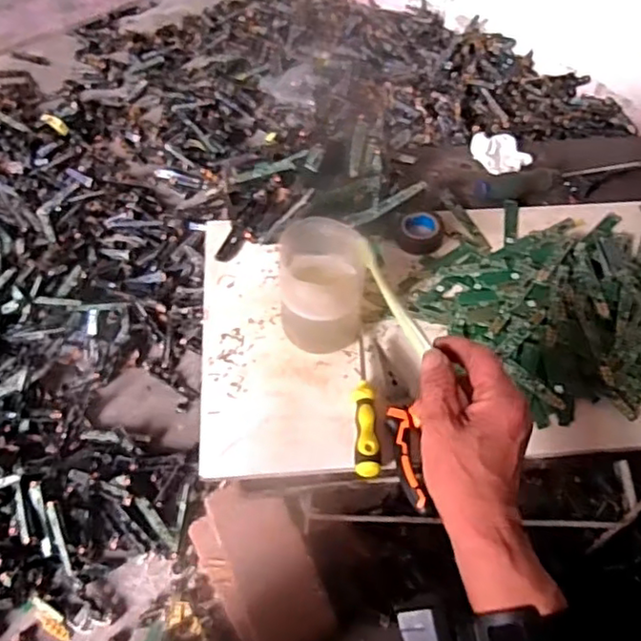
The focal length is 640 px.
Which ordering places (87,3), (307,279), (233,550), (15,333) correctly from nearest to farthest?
(307,279) < (233,550) < (15,333) < (87,3)

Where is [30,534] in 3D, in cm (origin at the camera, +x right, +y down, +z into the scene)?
(-39.2, 28.9, 86.8)

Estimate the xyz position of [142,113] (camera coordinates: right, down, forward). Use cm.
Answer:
(-39.6, -46.2, 143.1)

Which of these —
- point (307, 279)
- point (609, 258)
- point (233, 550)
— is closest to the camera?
point (307, 279)

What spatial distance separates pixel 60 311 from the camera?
3.520 feet

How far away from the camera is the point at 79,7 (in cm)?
158.7

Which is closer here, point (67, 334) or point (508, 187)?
point (508, 187)

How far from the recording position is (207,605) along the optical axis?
856mm

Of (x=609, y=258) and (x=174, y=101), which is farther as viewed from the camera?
(x=174, y=101)

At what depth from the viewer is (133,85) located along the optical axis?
4.915 feet

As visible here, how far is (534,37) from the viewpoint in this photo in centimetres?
141.2

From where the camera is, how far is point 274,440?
0.54 meters

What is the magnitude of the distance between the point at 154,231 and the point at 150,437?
1.386ft

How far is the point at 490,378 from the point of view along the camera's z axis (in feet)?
1.33

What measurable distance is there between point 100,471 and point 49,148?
2.444 ft

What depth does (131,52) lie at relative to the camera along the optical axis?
1563 mm

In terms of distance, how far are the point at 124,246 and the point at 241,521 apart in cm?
59.2

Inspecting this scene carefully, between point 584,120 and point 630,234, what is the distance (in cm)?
79.9

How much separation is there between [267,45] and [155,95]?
1.041 ft

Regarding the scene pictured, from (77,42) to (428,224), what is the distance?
1.28 meters

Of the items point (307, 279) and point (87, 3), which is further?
point (87, 3)

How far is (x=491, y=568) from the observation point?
1.193 feet

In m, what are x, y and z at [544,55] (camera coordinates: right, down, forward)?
(0.492, -0.582, 1.414)
